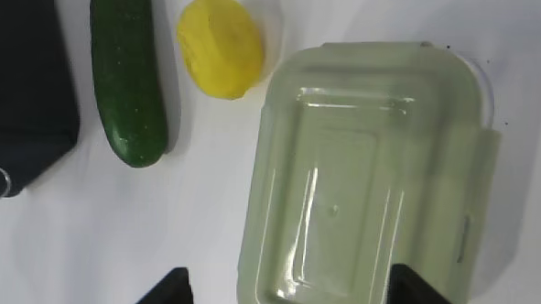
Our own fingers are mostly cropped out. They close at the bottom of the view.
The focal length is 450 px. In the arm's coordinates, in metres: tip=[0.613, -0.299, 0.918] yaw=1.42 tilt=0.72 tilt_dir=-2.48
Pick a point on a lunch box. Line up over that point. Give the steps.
Lunch box: at (362, 214)
Where the gripper would land: (420, 258)
Gap right in the picture ≈ -0.009 m
Gap up in the picture ≈ 0.023 m
Picture right, in the arm's axes = (cos(yaw), sin(yaw)) = (cos(1.42), sin(1.42)) = (0.150, 0.989)
Picture up, in the arm's axes = (-sin(yaw), cos(yaw)) = (-0.989, 0.150)
Move = gap right × picture right + gap up × picture up = -0.009 × (0.150, 0.989) + 0.023 × (-0.989, 0.150) = (-0.024, -0.005) m
Goal = tip + move = (0.613, -0.299) + (-0.024, -0.005) = (0.589, -0.304) m
Length of the move = √((-0.024)² + (-0.005)²) = 0.025 m
Lined up before moving (within 0.02 m)? 0.025 ≥ 0.02, so no
